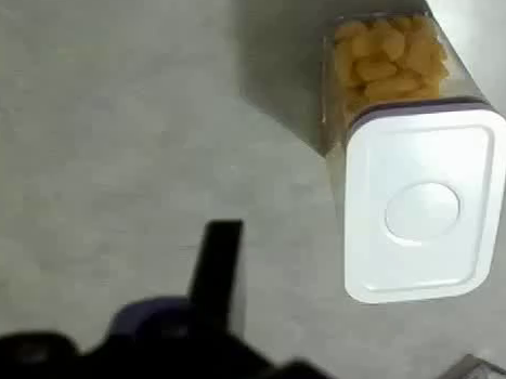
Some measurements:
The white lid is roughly 106 millimetres across.
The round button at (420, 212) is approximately 51 millimetres in width.
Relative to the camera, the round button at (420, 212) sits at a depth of 528 millimetres.
